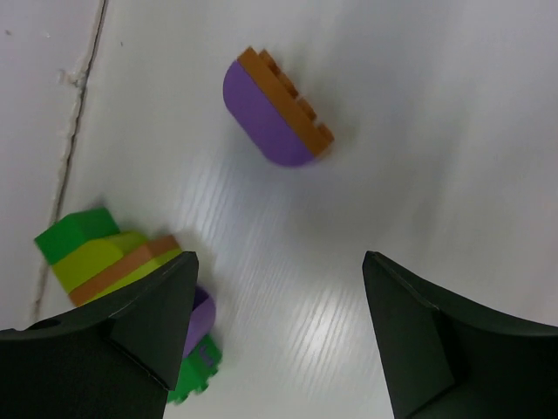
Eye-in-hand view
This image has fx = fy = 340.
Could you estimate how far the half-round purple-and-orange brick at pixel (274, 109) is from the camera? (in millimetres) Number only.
166

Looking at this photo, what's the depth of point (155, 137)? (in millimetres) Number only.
212

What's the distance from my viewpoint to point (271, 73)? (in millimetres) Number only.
165

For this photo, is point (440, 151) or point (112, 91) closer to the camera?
point (440, 151)

